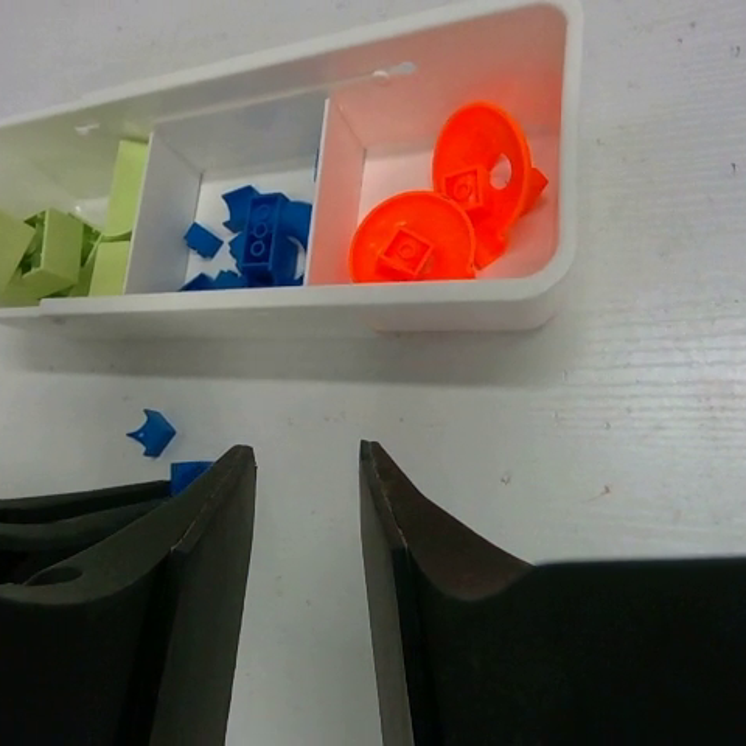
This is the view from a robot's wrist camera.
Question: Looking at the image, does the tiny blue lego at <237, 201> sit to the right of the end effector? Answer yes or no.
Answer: No

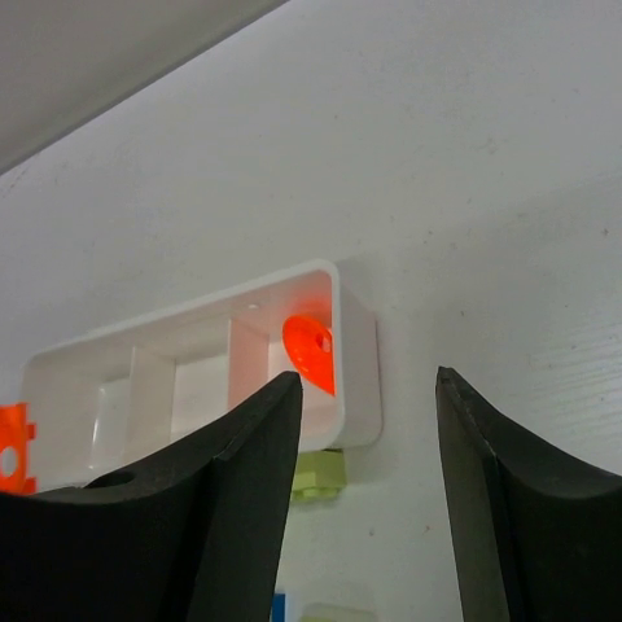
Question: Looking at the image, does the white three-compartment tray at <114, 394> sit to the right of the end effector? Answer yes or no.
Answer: No

